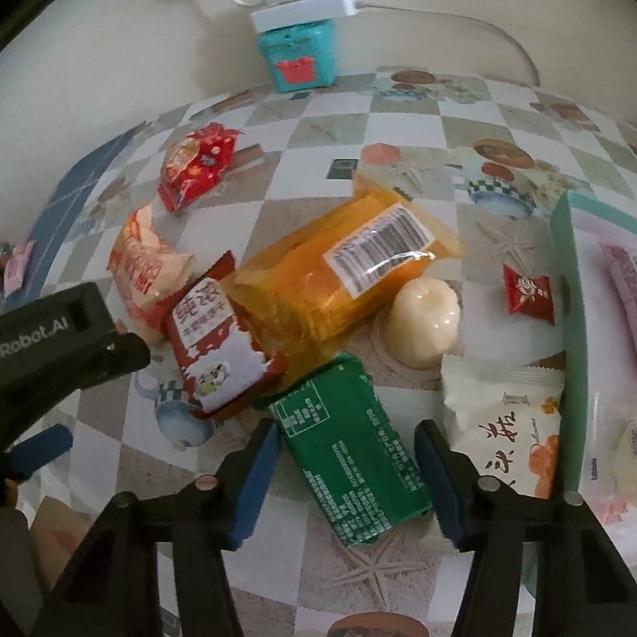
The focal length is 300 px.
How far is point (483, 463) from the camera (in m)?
0.107
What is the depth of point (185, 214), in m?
0.205
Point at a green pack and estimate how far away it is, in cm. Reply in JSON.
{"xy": [354, 451], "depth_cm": 11.0}
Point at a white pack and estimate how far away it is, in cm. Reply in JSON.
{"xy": [506, 422], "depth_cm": 11.2}
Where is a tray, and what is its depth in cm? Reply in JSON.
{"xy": [570, 314], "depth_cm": 12.6}
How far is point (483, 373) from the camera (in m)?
0.125
